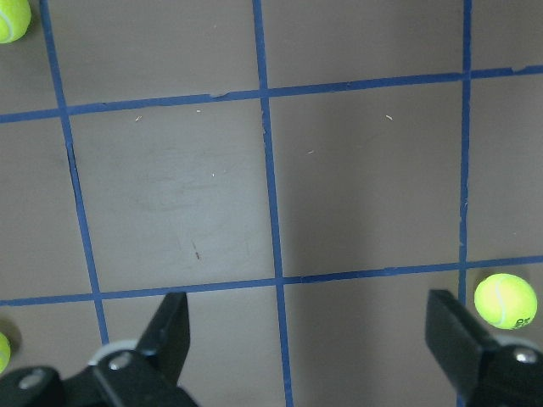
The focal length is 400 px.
Judge whether the surface at (x=175, y=307) lies more than 2 inches away from the camera. Write 1 for yes and 0 for no.
1
need distance the surface at (x=243, y=349) to the surface at (x=98, y=59)
Tell me briefly.
Looks like 16.0 inches.
Say how far the surface at (x=134, y=127) is from the surface at (x=175, y=307). Tell me briefly.
The distance is about 15.4 inches.
